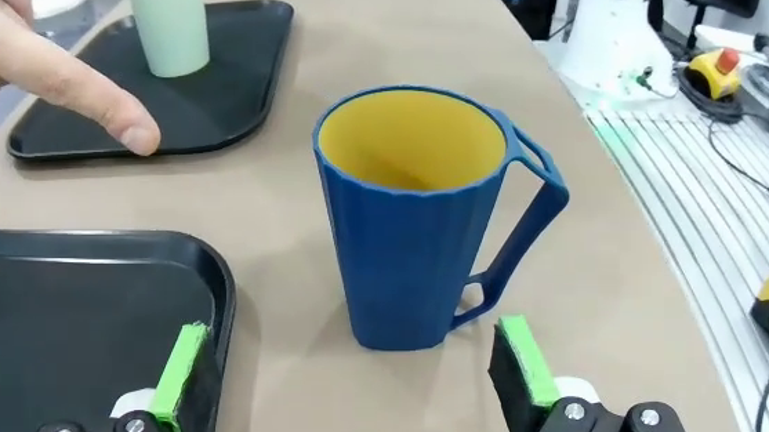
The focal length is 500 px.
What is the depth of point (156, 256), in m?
0.29
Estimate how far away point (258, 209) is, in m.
0.33
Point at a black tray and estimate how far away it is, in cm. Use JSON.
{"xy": [40, 325], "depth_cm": 25.0}
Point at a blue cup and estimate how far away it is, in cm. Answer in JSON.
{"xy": [414, 159], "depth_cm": 23.6}
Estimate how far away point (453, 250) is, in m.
0.19
